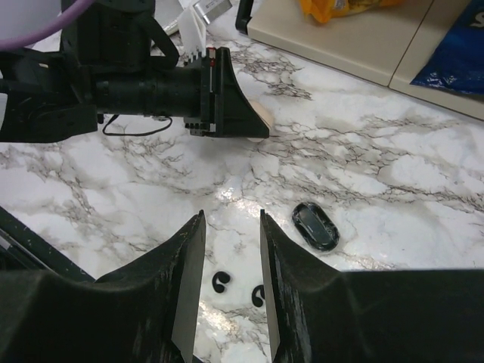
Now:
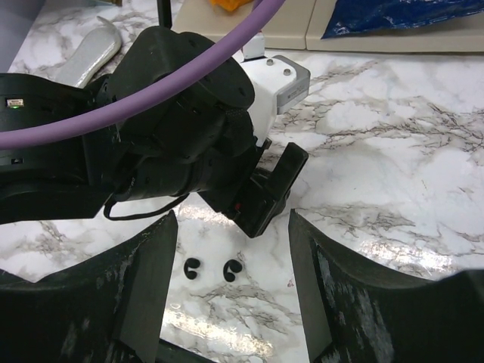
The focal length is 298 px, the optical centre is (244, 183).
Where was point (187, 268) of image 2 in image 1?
[216, 281]
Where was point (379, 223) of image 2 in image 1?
hidden
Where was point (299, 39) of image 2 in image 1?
[384, 76]
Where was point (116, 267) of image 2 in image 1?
on the gripper
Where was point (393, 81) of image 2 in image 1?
[470, 149]
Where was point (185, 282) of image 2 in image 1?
[211, 293]
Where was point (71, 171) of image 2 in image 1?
moved
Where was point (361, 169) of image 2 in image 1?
[414, 232]
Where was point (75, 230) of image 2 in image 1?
[105, 206]
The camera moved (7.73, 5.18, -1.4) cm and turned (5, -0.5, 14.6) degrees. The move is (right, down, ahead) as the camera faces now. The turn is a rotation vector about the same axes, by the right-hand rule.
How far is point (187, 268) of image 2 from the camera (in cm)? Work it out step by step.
Same point in image 1: (216, 281)
Lens distortion: small
Without the rotation = (216, 281) rotated by (-5, 0.5, -14.6) degrees = (248, 314)
Disparity in x = 248 - 187 = 61 px
Pixels from centre = 248 - 244 = 4 px
Depth = (focal length * move right - pixels from centre * move ahead) / disparity = (298 * 7.73 - 4 * (-1.4)) / 61 = (2303.54 - (-5.6)) / 61 = 2309.14 / 61 = 37.9 cm
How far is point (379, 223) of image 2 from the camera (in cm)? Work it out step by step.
Same point in image 1: hidden, so can't triangulate
Depth: about 33.9 cm
